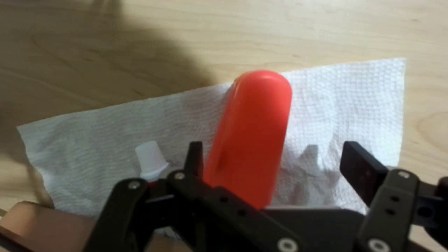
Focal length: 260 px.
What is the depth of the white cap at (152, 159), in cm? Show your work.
Physical size ~ 1.9 cm
Edge pixels: (139, 166), (163, 155)
Size in pixels = sqrt((163 - 139)**2 + (166 - 155)**2) = 26 px
Distance from the camera = focal length * physical size / size in pixels = 260 * 1.9 / 26 = 19.0 cm
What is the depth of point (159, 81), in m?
0.191
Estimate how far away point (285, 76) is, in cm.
18.7
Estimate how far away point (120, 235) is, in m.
0.081
